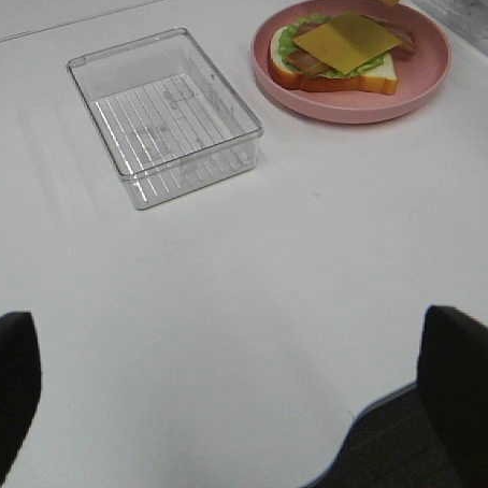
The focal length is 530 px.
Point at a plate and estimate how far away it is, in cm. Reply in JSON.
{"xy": [421, 71], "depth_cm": 57.2}
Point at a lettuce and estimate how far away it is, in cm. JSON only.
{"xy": [286, 46], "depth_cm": 57.9}
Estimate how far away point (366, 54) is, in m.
0.55
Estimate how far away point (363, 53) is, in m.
0.55
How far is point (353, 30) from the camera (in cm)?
57.5
